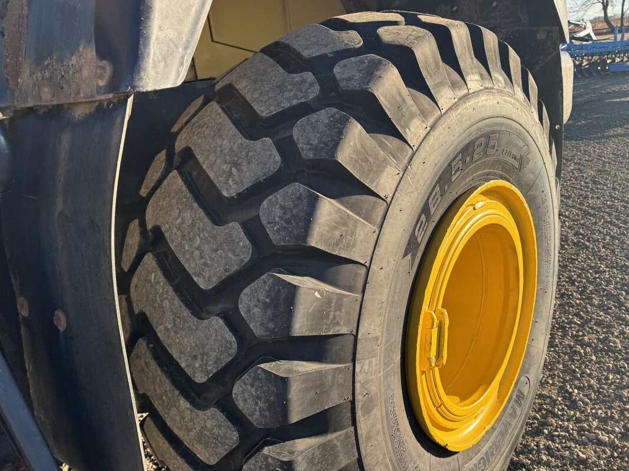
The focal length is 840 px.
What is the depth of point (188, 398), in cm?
170.6
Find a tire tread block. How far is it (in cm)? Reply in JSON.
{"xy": [181, 324], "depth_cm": 168.0}
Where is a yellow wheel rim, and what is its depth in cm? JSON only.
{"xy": [471, 316], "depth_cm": 250.3}
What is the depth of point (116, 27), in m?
1.479
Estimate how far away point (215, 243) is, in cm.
165.3
